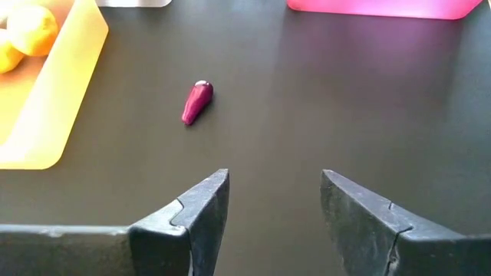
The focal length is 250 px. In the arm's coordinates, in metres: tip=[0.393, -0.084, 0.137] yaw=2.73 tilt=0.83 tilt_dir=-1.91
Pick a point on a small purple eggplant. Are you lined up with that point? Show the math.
Small purple eggplant: at (196, 101)
Spot straight below the gripper: (270, 231)
Gap right in the picture ≈ -0.082 m
Gap up in the picture ≈ 0.142 m
Picture right, in the arm's axes = (cos(yaw), sin(yaw)) = (cos(2.73), sin(2.73)) = (-0.916, 0.400)
Picture up, in the arm's axes = (-sin(yaw), cos(yaw)) = (-0.400, -0.916)
Move = gap right * picture right + gap up * picture up = -0.082 * (-0.916, 0.400) + 0.142 * (-0.400, -0.916) = (0.018, -0.163) m
Target = tip + move = (0.393, -0.084) + (0.018, -0.163) = (0.411, -0.247) m
Distance to move = sqrt(0.018^2 + (-0.163)^2) = 0.164 m
Lined up (within 0.02 m)? 0.164 >= 0.02, so no
